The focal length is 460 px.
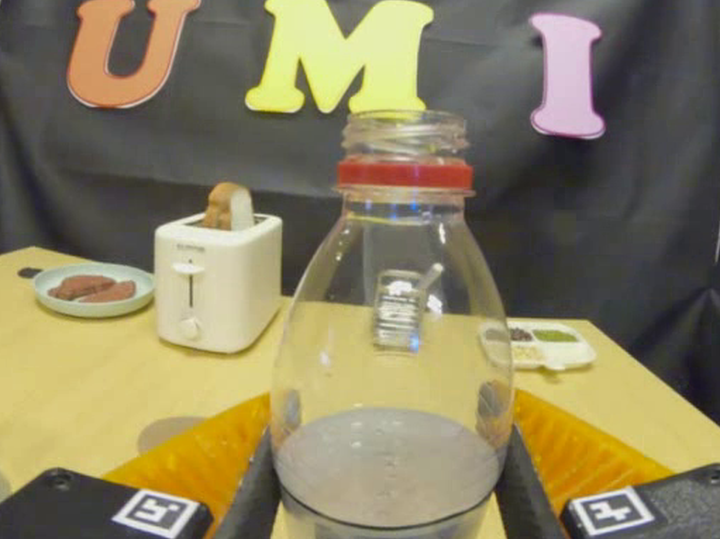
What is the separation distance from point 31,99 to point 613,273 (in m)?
1.377

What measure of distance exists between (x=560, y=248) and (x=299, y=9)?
747 millimetres

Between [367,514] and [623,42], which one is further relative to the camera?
[623,42]

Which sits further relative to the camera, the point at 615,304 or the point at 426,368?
the point at 615,304

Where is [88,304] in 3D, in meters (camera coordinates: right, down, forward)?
(-0.359, 0.064, 0.535)

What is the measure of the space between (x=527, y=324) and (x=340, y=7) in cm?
75.1

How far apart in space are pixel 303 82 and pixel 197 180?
295 mm

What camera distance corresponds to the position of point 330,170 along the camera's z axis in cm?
81.8

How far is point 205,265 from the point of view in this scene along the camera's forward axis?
1.643 ft

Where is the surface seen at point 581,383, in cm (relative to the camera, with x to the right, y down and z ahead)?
(26.8, 17.0, 51.0)

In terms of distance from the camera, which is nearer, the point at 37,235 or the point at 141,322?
the point at 141,322

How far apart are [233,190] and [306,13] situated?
1.613 ft

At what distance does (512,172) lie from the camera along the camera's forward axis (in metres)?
0.804

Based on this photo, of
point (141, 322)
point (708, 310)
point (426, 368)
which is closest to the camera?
point (426, 368)

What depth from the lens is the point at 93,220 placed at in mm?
859

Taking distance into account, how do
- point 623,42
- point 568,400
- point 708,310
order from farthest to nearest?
1. point 708,310
2. point 623,42
3. point 568,400

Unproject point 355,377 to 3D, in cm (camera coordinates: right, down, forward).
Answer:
(-0.1, 2.7, 9.7)

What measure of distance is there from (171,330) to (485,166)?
2.018 ft

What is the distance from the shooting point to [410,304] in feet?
0.312

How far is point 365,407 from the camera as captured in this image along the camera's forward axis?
96mm

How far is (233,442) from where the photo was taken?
4.47 inches

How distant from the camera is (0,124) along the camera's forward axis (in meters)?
0.823

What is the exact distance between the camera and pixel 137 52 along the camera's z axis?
0.791 metres
